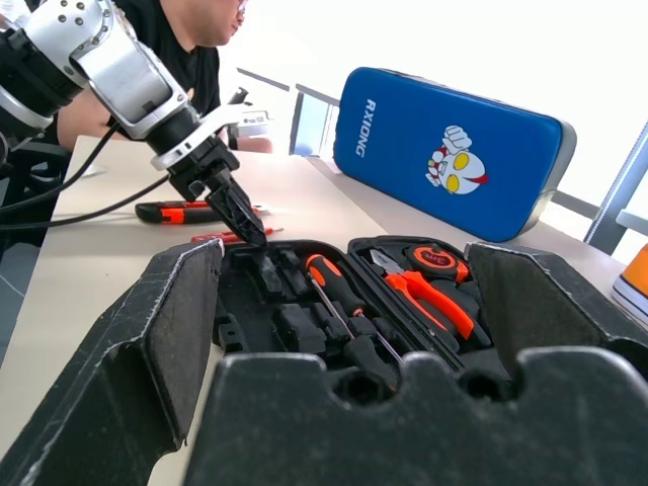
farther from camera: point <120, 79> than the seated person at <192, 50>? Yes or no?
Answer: No
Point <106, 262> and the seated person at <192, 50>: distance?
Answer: ~80.6cm
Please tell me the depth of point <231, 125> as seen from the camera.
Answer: ~35.4cm
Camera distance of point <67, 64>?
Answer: ~29.3cm
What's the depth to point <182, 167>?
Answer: ~35.1cm
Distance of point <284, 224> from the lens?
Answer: ~50.2cm
